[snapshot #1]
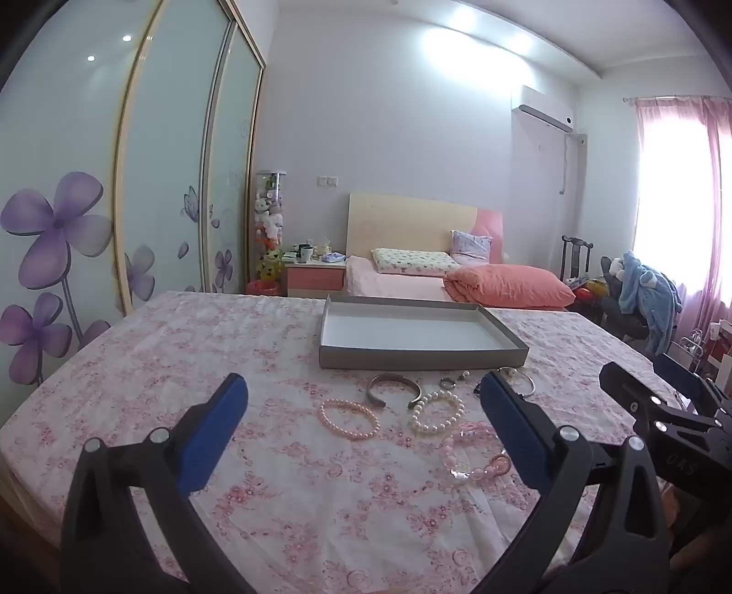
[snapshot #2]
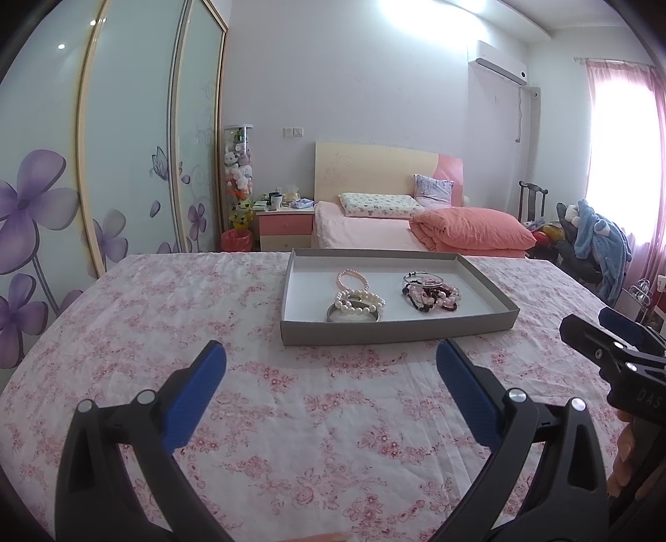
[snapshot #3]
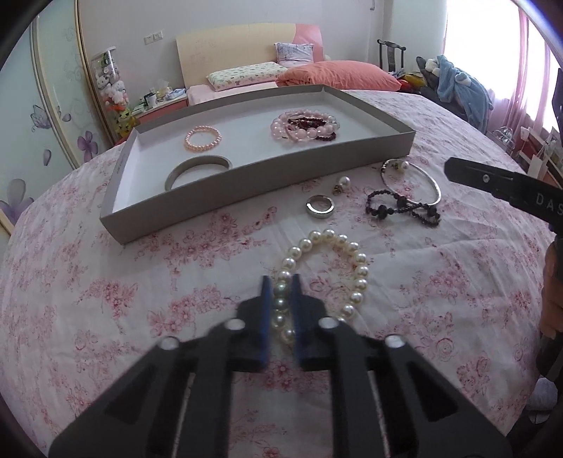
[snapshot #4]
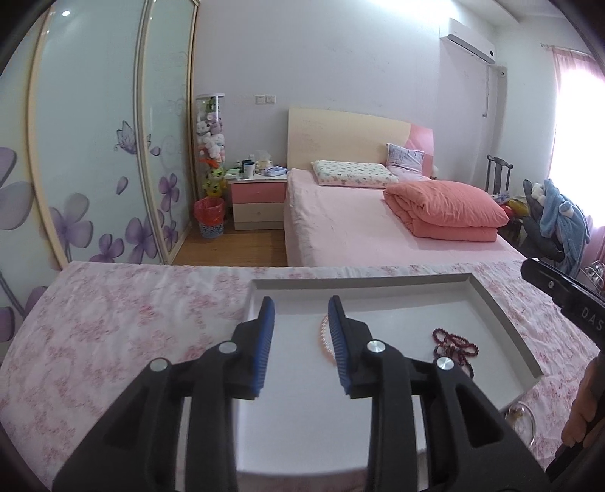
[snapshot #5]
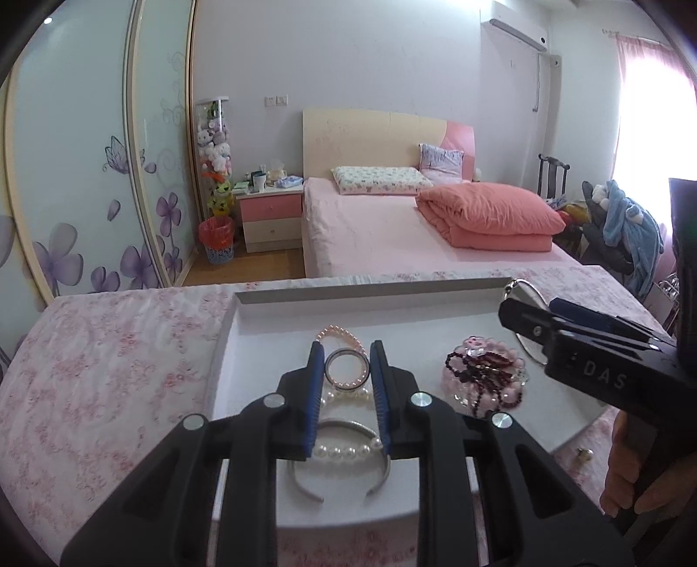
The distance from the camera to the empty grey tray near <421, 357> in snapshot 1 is 0.372 meters.
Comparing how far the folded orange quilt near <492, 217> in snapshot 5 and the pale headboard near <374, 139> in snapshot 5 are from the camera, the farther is the pale headboard.
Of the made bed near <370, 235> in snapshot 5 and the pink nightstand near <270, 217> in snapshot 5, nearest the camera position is the made bed.
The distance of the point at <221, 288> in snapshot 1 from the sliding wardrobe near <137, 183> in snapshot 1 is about 1.093 meters.
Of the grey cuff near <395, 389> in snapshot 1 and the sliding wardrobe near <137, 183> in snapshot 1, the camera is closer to the grey cuff.
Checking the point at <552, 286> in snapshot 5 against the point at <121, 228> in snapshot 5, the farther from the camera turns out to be the point at <121, 228> in snapshot 5.
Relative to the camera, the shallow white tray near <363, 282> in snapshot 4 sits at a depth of 0.279 meters.
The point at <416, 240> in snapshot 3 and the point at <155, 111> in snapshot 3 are 1.945 meters apart.
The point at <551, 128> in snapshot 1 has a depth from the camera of 2.217 meters.
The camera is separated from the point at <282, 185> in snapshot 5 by 1.735 meters.
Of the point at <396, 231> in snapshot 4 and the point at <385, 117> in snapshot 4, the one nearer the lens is the point at <396, 231> in snapshot 4.
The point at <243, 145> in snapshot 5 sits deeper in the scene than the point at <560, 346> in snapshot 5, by 1.666 meters.
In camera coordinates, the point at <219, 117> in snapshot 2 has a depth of 1.801 meters.
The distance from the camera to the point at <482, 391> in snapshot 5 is 0.186 meters.
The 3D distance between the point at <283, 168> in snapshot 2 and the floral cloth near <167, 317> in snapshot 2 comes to 2.097 meters.
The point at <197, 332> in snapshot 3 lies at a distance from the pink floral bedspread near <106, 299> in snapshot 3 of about 0.086 meters.
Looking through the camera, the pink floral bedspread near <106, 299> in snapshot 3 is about 0.119 meters away.
